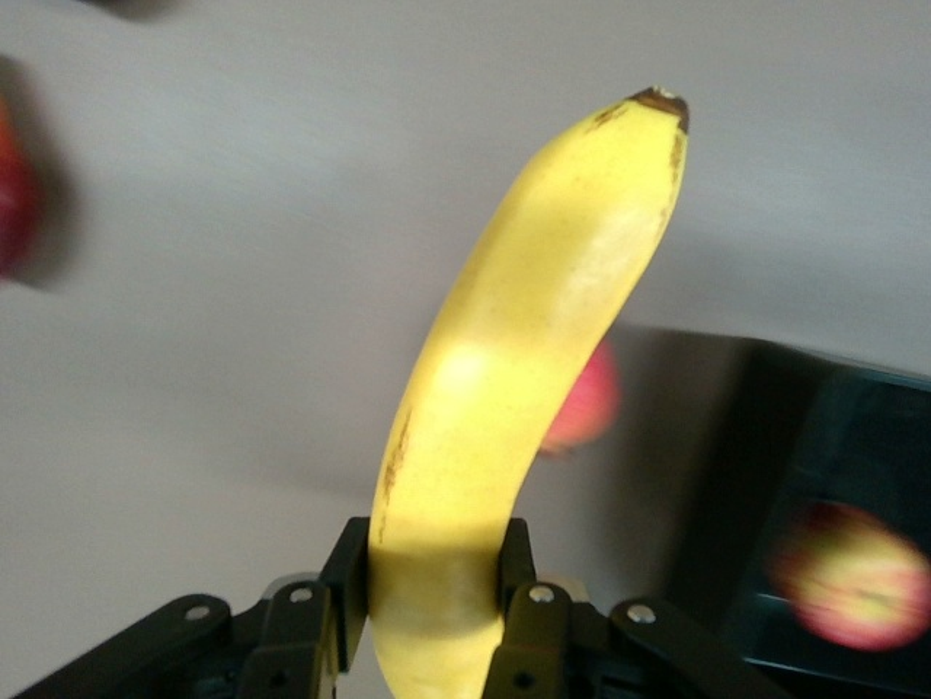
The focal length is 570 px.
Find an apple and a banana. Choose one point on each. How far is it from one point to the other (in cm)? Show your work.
Apple: at (851, 586), depth: about 29.9 cm
Banana: at (511, 377), depth: about 12.4 cm
Difference across the image: about 22.8 cm
Depth difference = 29.9 - 12.4 = 17.5 cm
Total distance = sqrt(difference across the image^2 + depth difference^2) = sqrt(22.8^2 + 17.5^2) = 28.7 cm
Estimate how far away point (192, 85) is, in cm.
29.9
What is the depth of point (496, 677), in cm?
8.6
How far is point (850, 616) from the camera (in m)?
0.304
